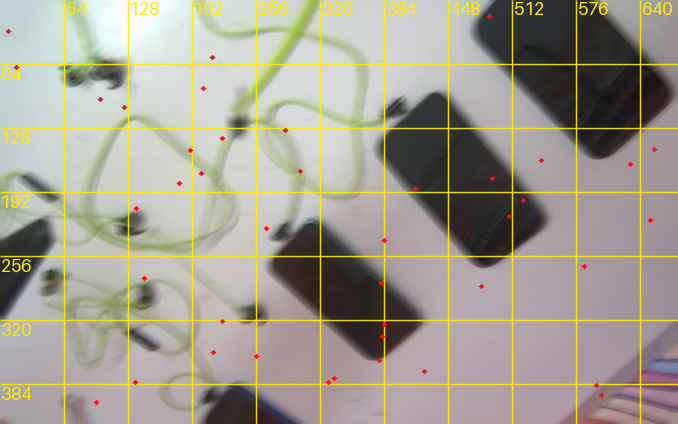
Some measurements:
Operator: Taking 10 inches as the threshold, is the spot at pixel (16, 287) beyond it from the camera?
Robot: No.
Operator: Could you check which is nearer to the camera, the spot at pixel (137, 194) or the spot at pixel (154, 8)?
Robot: spot at pixel (154, 8)
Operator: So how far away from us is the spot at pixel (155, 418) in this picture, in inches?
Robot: 20.7
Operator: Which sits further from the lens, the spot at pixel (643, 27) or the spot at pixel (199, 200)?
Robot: spot at pixel (199, 200)
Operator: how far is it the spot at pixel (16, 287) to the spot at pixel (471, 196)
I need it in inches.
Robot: 12.3
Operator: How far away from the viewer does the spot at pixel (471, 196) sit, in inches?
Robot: 14.3
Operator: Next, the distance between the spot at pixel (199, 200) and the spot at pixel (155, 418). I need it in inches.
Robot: 11.0
